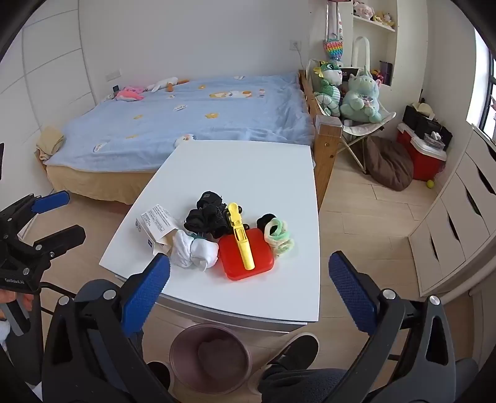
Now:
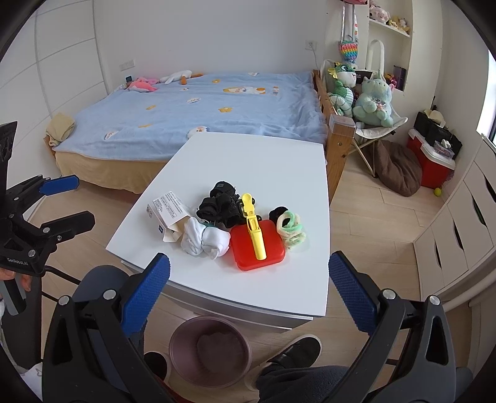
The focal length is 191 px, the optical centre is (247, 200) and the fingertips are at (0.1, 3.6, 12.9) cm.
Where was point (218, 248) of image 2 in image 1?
[206, 260]
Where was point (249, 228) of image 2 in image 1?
[236, 239]
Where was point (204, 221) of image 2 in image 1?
[192, 233]
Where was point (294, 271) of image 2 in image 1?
[284, 278]
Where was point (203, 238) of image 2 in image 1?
[191, 250]
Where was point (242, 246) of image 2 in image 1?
[231, 257]
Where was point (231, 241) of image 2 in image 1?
[219, 251]
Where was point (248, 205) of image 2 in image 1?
[235, 214]
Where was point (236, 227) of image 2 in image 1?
[224, 237]
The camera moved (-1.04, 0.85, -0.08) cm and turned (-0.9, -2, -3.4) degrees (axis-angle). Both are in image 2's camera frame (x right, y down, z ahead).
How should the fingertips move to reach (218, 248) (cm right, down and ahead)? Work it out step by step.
In image 1: (206, 260)
Lens distortion: small
Corrected for the turn = (206, 260) rotated by (0.9, 2, 3.4) degrees = (210, 254)
Parallax in x = 210 - 218 = -8 px, too small to triangulate
Depth: about 21.8 cm
Right of the camera: about -3.4 cm
Down from the camera: about 5.6 cm
Offset = (right, down, depth) - fingertips = (-3.4, 5.6, 21.8) - (0.1, 3.6, 12.9) = (-3.5, 2.0, 8.9) cm
Between the fingers? no
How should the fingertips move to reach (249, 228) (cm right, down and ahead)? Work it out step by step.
In image 1: (236, 239)
Lens distortion: small
Corrected for the turn = (236, 239) rotated by (0.9, 2, 3.4) degrees = (241, 235)
Parallax in x = 241 - 249 = -8 px, too small to triangulate
Depth: about 23.8 cm
Right of the camera = (x - centre x) * depth / focal length = (249 - 247) * 23.8 / 191 = 0.2 cm
Down from the camera = (y - centre y) * depth / focal length = (228 - 200) * 23.8 / 191 = 3.5 cm
Offset = (right, down, depth) - fingertips = (0.2, 3.5, 23.8) - (0.1, 3.6, 12.9) = (0.1, -0.1, 10.9) cm
Between the fingers? no
